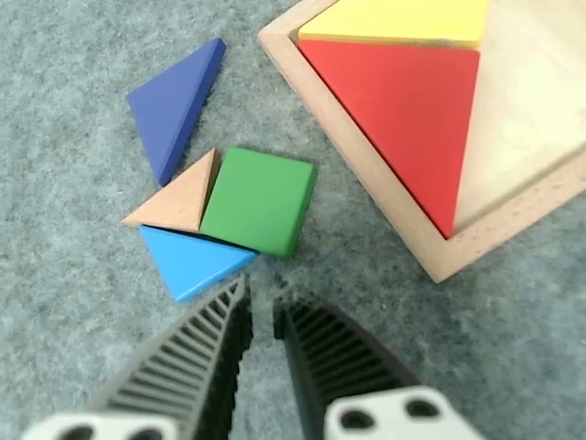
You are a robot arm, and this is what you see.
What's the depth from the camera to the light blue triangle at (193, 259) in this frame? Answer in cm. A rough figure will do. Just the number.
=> 16
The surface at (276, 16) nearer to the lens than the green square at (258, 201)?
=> no
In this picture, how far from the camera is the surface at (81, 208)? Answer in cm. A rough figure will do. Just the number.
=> 19
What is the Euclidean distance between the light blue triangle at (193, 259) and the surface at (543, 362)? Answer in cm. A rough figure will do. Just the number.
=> 12
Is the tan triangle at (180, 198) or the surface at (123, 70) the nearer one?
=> tan triangle at (180, 198)
